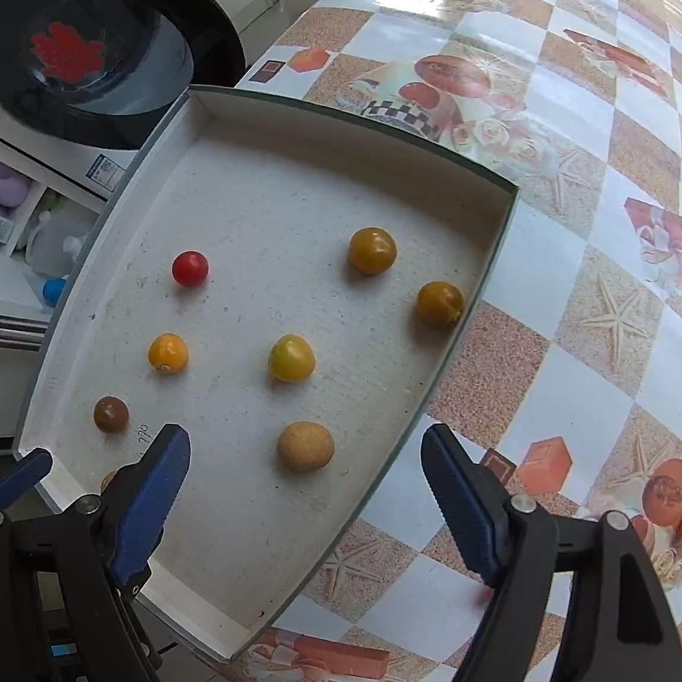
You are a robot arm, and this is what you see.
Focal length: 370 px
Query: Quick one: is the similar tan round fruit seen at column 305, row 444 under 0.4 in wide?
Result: No
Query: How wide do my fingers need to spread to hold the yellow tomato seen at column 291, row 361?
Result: 0.8 in wide.
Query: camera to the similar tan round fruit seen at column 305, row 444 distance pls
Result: That's 6.1 in.
